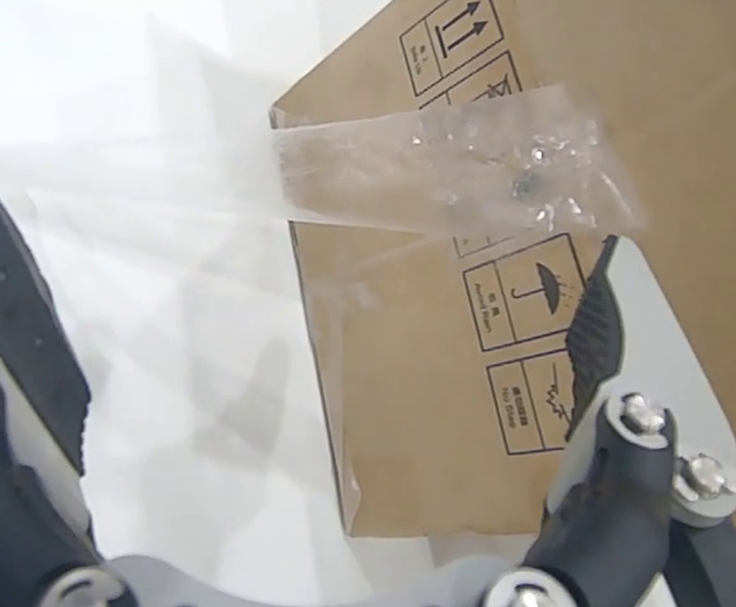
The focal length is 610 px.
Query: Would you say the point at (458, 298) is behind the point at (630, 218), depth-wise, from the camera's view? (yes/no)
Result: Yes
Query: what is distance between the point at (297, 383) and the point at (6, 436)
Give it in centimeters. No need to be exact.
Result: About 23 centimeters
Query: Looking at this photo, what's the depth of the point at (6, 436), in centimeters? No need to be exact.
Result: About 8 centimeters
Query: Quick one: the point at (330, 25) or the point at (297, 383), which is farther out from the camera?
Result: The point at (330, 25)
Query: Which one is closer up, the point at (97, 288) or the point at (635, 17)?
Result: The point at (635, 17)
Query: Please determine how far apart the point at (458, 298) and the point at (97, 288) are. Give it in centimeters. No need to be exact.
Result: About 15 centimeters
